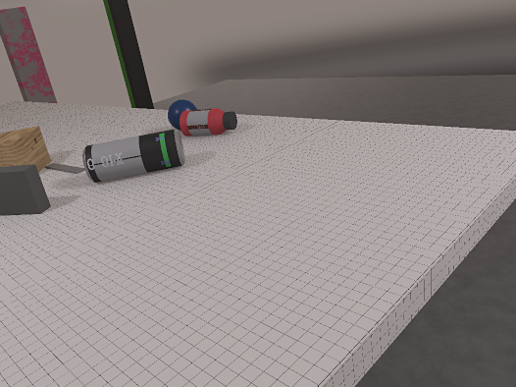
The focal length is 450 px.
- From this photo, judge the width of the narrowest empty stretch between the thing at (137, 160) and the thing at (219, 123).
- Approx. 101 mm
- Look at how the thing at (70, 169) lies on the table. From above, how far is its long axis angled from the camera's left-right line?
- Approx. 37 deg
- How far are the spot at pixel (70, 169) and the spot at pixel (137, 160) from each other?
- Approx. 166 mm
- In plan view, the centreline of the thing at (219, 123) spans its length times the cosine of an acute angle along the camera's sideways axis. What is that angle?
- Approx. 22 deg
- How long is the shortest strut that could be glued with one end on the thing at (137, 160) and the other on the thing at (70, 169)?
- Approx. 55 mm
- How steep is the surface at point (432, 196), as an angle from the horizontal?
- Approx. 0 deg
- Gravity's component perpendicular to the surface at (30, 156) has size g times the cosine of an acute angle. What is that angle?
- Approx. 89 deg
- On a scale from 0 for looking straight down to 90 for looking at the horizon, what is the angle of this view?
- Approx. 67 deg
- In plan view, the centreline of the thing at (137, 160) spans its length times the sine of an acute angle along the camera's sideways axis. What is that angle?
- Approx. 86 deg
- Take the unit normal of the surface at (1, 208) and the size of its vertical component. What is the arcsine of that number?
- Approx. 0 deg
